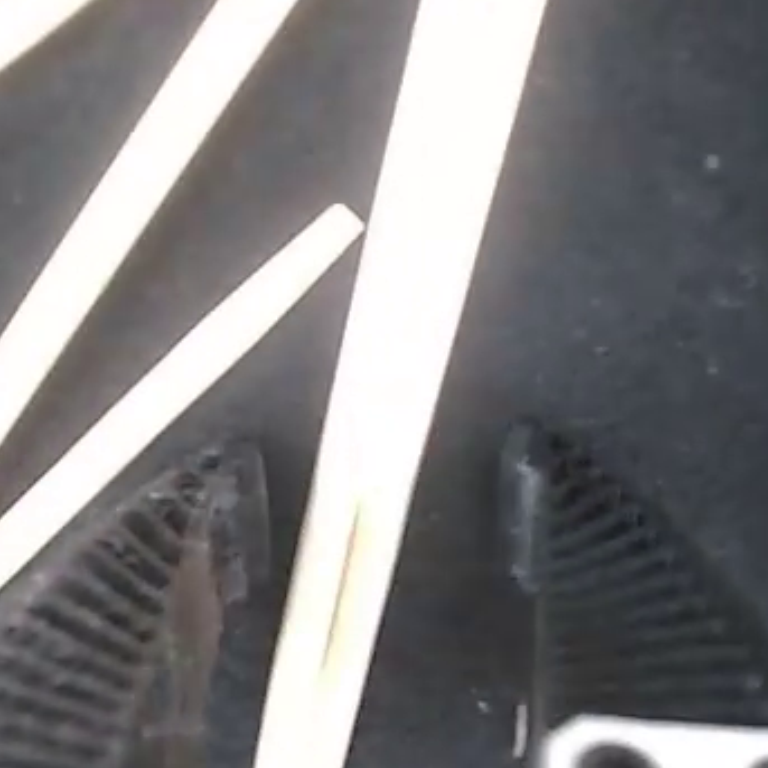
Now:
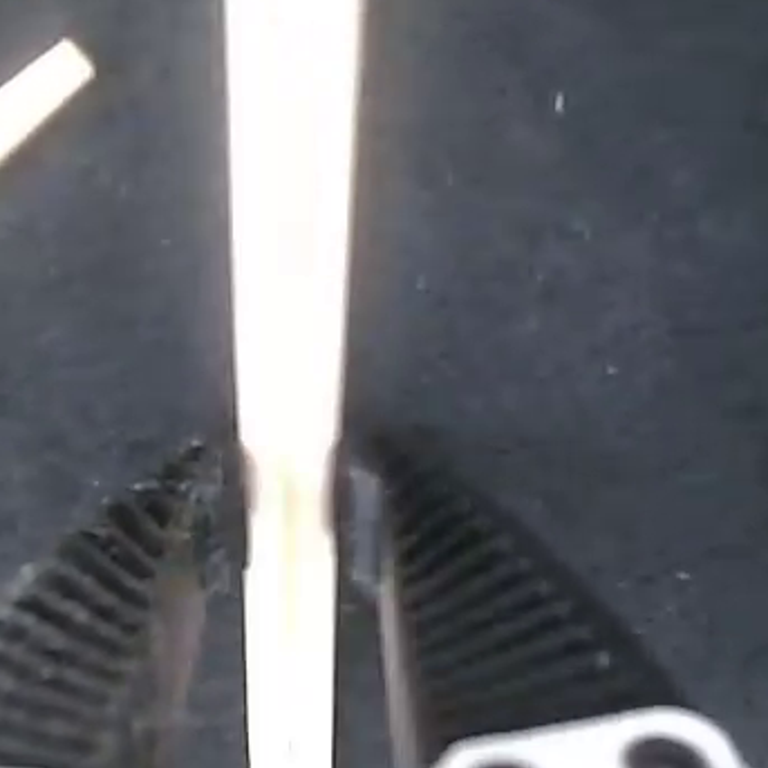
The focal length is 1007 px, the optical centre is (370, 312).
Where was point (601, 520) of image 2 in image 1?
[757, 549]
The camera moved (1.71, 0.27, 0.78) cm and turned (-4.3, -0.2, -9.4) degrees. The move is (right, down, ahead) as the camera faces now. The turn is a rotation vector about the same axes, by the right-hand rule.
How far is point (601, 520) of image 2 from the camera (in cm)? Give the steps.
Same point in image 1: (757, 549)
Lens distortion: small
Without the rotation = (757, 549) rotated by (4.3, 0.2, 9.4) degrees = (717, 530)
Shift in x = 717 - 601 = 116 px
Pixels from centre = 717 - 370 = 347 px
Depth = (focal length * move right - pixels from centre * move ahead) / shift = (1007 * 1.71 - 347 * 0.78) / 116 = (1721.97 - 270.66) / 116 = 1451.31 / 116 = 12.5 cm
